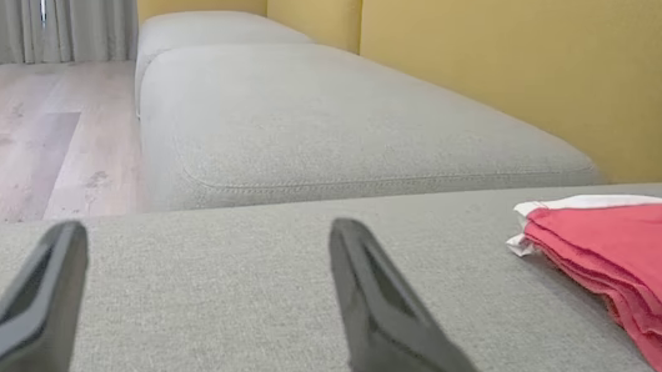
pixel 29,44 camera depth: 341.2 centimetres
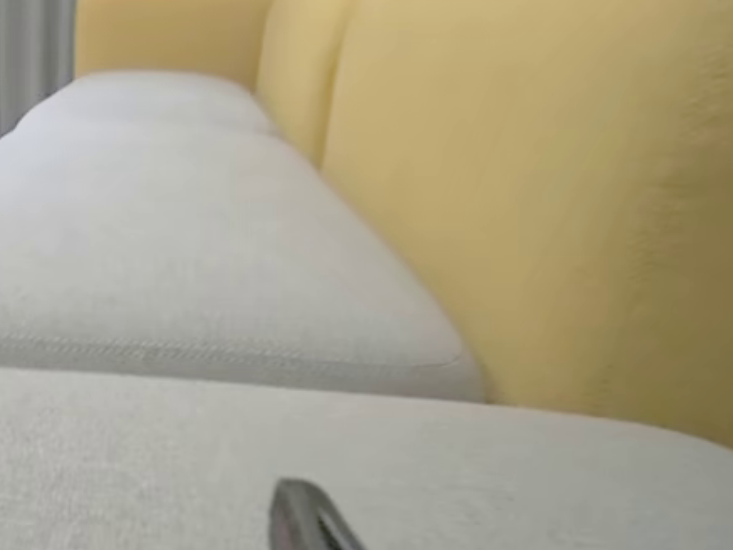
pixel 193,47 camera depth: 275.4 centimetres
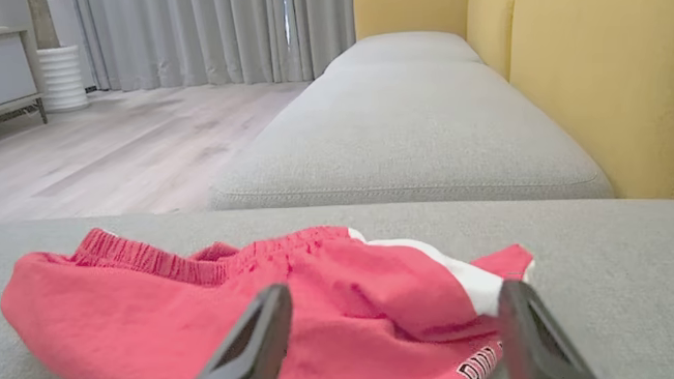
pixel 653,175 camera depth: 60.5 centimetres
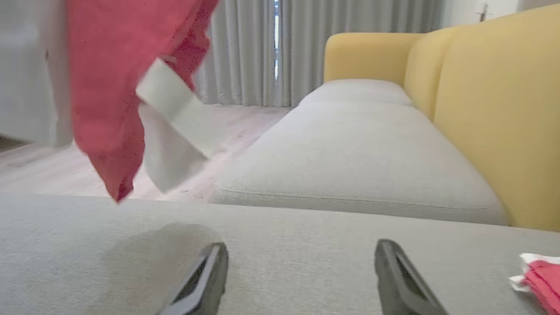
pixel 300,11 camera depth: 366.5 centimetres
